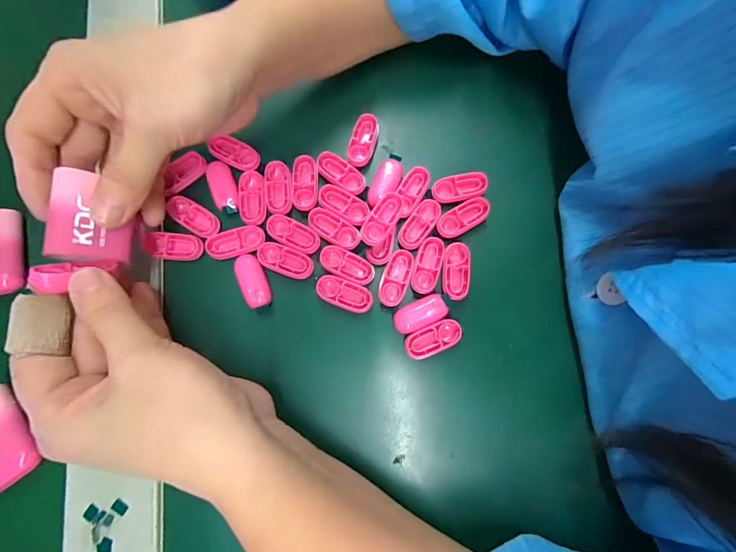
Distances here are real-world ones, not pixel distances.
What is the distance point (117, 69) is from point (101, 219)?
0.067m

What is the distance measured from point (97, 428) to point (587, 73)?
0.942 feet

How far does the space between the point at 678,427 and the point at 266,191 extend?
0.794ft

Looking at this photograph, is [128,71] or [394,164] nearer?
[128,71]

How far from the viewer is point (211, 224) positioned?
232mm

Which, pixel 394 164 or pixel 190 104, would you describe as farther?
pixel 394 164

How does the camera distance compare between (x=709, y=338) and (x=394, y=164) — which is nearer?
(x=709, y=338)

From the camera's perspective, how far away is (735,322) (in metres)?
0.137

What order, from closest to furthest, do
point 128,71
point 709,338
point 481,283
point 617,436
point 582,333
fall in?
1. point 709,338
2. point 128,71
3. point 617,436
4. point 582,333
5. point 481,283

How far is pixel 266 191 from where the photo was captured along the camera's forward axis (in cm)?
23.6

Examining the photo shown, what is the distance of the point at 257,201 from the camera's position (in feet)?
0.769

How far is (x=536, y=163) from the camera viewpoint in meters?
0.251

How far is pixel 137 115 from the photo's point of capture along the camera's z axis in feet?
0.536

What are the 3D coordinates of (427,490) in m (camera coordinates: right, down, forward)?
(0.038, 0.134, 0.240)

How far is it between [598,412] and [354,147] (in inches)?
8.11

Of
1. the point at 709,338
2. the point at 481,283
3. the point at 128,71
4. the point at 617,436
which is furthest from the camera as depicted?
the point at 481,283

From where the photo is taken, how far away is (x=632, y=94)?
177 mm

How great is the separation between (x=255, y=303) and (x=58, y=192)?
10.4 cm

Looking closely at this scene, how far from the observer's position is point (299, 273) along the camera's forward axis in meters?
0.226

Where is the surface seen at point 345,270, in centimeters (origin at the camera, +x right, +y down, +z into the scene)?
(-1.3, -0.3, 22.7)

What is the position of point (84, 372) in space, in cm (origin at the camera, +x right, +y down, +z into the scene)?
(-12.8, 4.4, 17.7)

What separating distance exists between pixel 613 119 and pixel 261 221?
200 millimetres

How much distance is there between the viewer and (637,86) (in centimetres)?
17.4
